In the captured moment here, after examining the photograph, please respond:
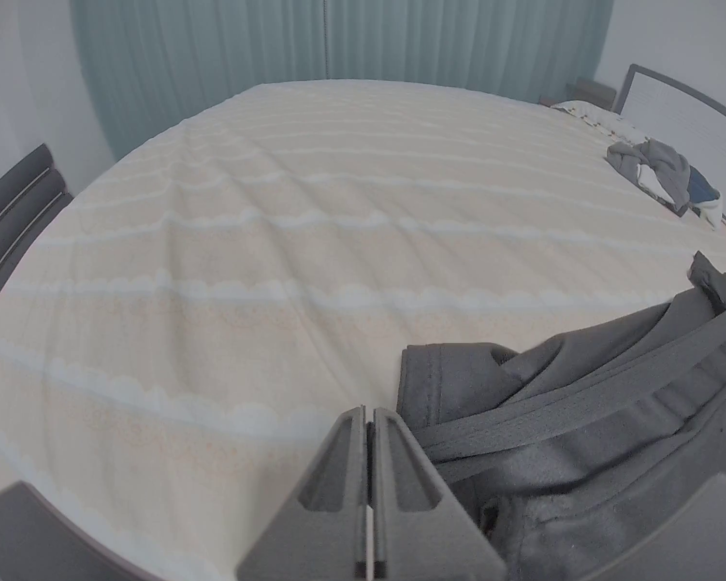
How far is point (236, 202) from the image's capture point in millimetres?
215

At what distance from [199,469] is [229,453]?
0.02 m

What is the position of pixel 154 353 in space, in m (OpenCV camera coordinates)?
(-0.122, 0.037, 0.120)

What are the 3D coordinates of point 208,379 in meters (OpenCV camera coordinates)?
(-0.081, 0.047, 0.115)

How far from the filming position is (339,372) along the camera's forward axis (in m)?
0.12

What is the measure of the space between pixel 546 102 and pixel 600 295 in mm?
1845

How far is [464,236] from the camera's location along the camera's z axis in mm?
191

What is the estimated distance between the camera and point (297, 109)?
46.2 cm

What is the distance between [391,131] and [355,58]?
1227mm

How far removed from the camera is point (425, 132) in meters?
0.36

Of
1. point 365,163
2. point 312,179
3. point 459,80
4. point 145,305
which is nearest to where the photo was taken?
point 145,305

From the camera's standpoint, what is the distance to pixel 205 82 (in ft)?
3.66

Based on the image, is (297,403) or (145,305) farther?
(145,305)

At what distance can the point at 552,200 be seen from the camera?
0.794ft

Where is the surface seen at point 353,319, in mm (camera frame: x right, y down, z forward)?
(-5, 17, 142)

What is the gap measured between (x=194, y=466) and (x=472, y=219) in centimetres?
25.6

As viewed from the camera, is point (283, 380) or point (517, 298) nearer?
point (283, 380)

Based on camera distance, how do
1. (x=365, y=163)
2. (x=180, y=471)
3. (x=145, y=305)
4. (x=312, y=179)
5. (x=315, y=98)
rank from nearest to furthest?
(x=180, y=471) → (x=145, y=305) → (x=312, y=179) → (x=365, y=163) → (x=315, y=98)

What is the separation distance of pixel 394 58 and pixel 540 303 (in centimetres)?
155.3

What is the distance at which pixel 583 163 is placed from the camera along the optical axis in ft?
1.17

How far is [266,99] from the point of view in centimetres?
58.6

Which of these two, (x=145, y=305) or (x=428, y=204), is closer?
(x=145, y=305)

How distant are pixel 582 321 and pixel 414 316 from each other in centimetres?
12.4
